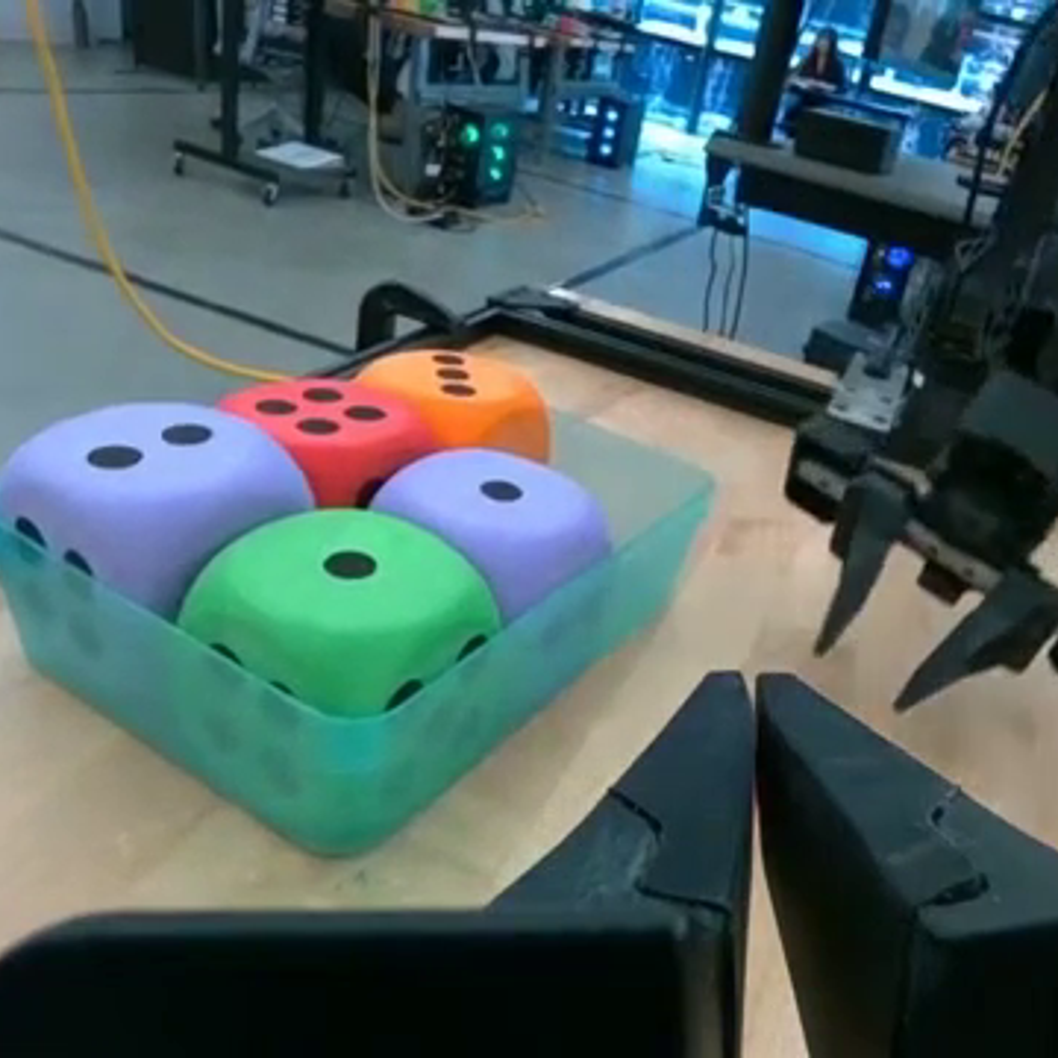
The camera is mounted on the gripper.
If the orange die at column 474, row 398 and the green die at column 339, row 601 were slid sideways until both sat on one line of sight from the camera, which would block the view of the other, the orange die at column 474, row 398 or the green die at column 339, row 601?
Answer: The green die.
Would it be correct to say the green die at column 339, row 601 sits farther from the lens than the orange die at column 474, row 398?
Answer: No.
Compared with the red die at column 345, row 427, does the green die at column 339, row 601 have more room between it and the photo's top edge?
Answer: Yes.
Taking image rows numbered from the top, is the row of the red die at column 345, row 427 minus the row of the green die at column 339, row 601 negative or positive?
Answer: Negative.
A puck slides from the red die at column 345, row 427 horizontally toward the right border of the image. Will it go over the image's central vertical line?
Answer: Yes.
